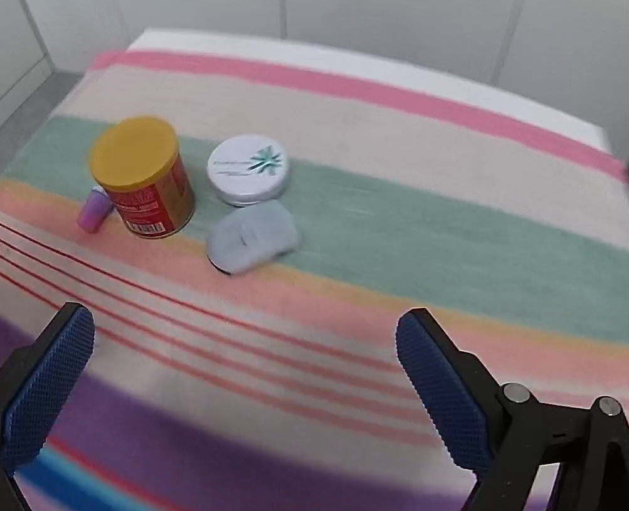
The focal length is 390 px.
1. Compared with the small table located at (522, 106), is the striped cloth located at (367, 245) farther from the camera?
No.
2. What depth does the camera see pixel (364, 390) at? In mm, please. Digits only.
203
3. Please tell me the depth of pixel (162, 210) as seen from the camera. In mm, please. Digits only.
219
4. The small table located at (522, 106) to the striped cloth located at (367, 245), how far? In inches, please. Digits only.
9.1
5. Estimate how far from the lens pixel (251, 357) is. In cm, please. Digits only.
20.9
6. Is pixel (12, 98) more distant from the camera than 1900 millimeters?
No.
